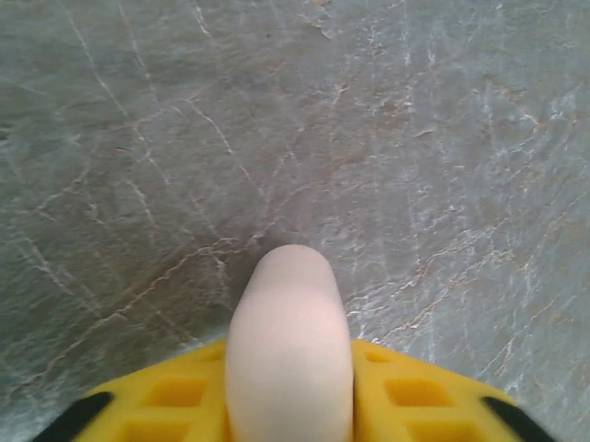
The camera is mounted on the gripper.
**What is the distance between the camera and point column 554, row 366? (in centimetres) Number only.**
23.5

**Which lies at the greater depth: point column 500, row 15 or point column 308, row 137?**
point column 500, row 15

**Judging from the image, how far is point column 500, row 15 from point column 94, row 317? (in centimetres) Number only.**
17.5

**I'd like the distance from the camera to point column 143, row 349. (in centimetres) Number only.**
9.2

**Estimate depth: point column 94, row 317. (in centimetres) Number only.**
8.5

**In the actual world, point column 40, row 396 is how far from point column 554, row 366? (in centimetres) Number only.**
28.1

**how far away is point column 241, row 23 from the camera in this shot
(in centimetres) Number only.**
9.0

